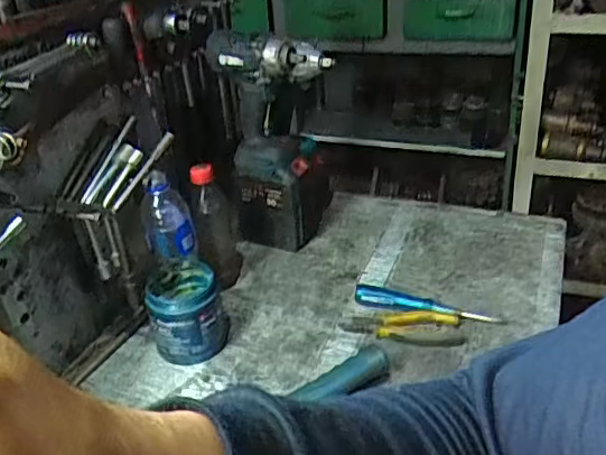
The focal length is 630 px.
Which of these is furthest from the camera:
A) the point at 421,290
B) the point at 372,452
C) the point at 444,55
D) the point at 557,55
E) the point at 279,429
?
the point at 444,55

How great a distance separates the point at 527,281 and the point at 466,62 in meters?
0.870

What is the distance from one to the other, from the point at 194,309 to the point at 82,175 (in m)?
0.212

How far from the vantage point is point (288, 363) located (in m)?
0.789

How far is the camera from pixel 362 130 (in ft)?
6.089

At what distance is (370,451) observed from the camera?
0.794 feet

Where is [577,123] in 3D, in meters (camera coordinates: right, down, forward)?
(0.622, -0.235, 1.432)

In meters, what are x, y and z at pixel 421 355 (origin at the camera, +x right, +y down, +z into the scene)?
(0.148, 0.160, 0.788)

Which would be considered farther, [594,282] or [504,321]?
[594,282]

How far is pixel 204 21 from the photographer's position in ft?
2.886

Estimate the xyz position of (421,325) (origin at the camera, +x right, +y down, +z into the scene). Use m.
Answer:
(0.154, 0.127, 0.820)

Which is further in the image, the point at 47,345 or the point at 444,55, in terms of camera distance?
the point at 444,55

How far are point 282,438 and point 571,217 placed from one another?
1.509 meters

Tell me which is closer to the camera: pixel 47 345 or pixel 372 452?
pixel 372 452

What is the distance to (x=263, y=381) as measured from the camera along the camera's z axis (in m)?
0.767

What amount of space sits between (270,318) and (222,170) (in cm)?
23.4

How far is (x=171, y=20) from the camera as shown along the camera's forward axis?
0.858 m

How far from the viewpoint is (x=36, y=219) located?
70.6 cm

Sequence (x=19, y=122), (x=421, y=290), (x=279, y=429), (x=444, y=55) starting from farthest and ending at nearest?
(x=444, y=55) → (x=421, y=290) → (x=19, y=122) → (x=279, y=429)

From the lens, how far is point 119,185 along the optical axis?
740 mm

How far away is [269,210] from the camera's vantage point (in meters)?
0.962

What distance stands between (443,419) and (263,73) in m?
0.645

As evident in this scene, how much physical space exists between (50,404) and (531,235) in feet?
3.166
